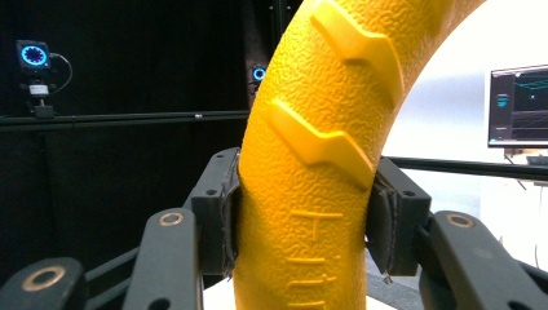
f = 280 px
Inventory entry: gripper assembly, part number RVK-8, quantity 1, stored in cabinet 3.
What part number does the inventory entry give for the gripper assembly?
Part number RVK-8
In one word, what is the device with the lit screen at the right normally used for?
Displaying
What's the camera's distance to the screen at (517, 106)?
1.22 metres.
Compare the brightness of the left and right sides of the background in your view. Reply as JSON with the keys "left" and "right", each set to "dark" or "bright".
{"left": "dark", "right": "bright"}
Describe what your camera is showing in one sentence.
A curved, textured yellow object with raised chevron shapes stands between the dark jaws of my gripper, with black curtains, devices with glowing blue rings, and a monitor against a pale wall behind it.
